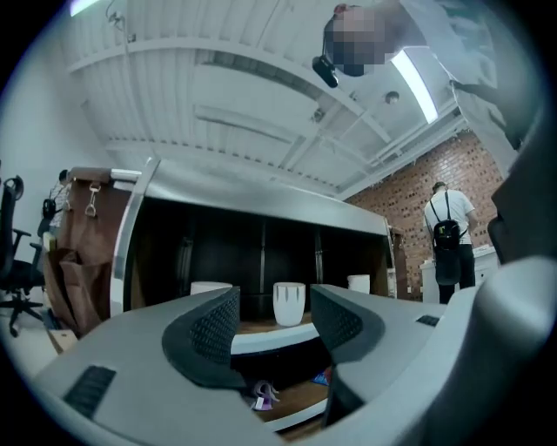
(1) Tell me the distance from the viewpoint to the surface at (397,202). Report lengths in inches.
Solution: 80.0
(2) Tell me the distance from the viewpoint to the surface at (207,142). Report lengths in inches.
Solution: 83.0
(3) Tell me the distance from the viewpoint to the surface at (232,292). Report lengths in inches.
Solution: 3.4
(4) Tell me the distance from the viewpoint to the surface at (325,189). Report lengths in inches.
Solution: 138.5
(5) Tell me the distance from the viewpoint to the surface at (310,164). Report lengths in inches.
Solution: 109.7
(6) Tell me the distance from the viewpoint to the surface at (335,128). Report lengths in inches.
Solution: 73.1
